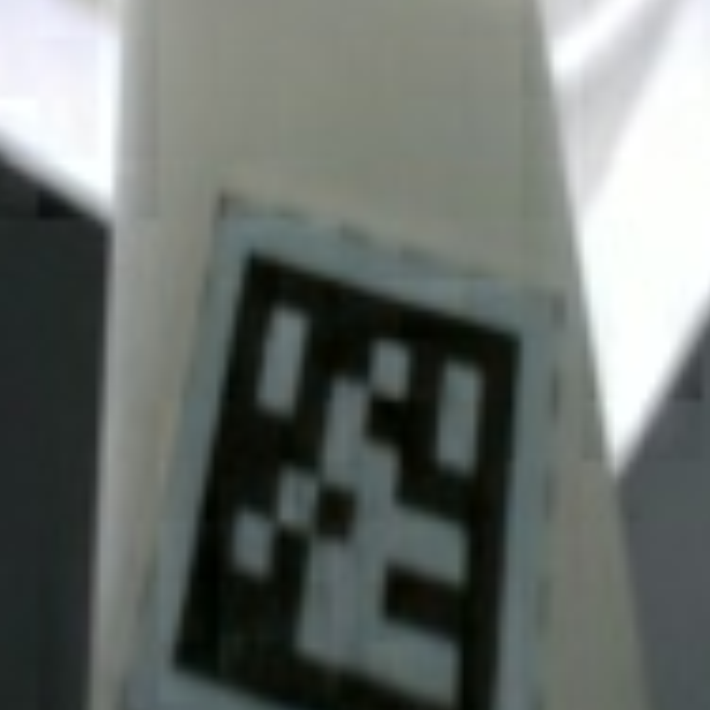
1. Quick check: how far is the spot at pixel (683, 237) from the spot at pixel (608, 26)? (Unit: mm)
25 millimeters.
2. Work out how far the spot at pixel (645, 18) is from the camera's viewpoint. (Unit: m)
0.160 meters.
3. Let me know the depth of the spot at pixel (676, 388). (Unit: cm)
22.4 centimeters.
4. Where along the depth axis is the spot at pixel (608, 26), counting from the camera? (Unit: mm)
153 millimeters.
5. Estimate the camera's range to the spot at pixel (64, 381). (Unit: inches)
9.4 inches.
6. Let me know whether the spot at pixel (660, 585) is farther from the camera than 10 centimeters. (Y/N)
Y.
